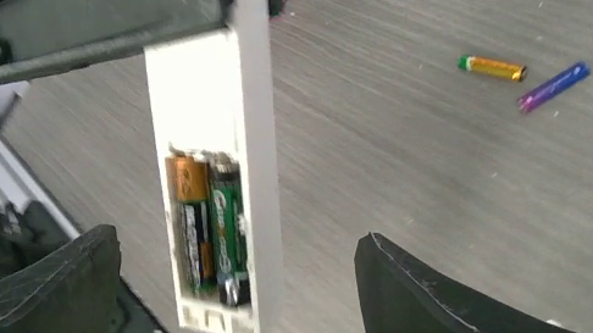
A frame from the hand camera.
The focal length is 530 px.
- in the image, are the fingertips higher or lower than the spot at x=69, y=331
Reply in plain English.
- The fingertips are higher in the image.
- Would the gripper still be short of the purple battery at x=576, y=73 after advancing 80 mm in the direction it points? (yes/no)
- Yes.
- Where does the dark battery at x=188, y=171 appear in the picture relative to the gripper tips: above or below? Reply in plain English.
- The dark battery at x=188, y=171 appears above the gripper tips in the picture.
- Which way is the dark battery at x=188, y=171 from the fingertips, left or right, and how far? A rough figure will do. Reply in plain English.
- I need to move sideways to line up with the dark battery at x=188, y=171, and the move is 13 mm to the left.
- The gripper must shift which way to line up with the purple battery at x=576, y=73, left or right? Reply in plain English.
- In the photo, the purple battery at x=576, y=73 is found to the right of the gripper.
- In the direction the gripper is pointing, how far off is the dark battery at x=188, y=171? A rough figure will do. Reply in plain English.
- Moving straight along its axis, the tool tip reaches the level of the dark battery at x=188, y=171 after 14 mm.
